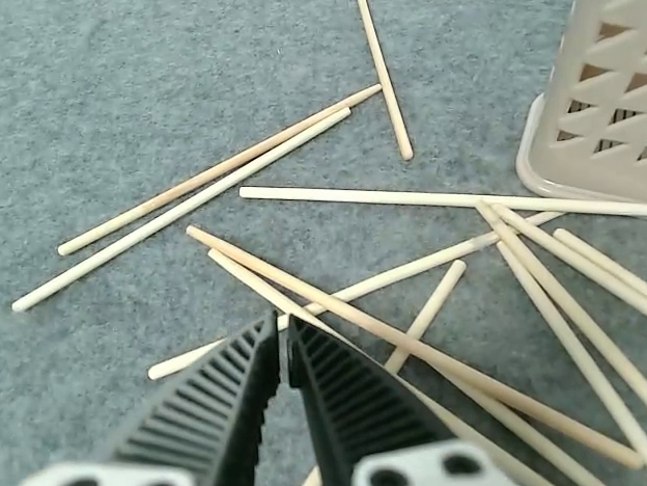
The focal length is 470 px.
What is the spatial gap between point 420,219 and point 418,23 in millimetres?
127

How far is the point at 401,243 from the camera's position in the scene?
196 millimetres

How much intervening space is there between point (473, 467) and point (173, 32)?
295mm

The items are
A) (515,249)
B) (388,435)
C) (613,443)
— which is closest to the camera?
(388,435)

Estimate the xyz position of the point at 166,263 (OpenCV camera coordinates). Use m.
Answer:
(-0.069, 0.009, 0.207)

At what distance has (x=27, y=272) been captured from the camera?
215 millimetres

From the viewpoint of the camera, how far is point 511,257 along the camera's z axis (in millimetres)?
184

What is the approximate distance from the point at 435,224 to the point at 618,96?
7.7 centimetres

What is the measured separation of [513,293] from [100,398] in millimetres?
164

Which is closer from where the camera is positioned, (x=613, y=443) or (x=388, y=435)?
(x=388, y=435)

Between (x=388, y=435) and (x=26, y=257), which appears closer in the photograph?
(x=388, y=435)

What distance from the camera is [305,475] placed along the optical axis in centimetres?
15.8

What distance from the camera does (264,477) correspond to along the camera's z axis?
159 mm

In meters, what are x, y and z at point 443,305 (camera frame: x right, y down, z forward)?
(0.046, 0.024, 0.180)

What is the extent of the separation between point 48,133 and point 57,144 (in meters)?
0.012

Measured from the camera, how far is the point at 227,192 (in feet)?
0.729

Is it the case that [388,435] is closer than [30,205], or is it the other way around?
[388,435]

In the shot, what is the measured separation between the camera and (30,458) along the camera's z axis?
17.3 cm

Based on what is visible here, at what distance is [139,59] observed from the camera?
28.1 centimetres

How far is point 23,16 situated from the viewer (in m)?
0.325

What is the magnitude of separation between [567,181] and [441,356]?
91 mm

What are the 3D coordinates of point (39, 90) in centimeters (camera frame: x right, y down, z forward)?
(-16.8, -9.0, 28.0)

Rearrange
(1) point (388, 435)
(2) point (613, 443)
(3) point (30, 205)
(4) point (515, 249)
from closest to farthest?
(1) point (388, 435)
(2) point (613, 443)
(4) point (515, 249)
(3) point (30, 205)
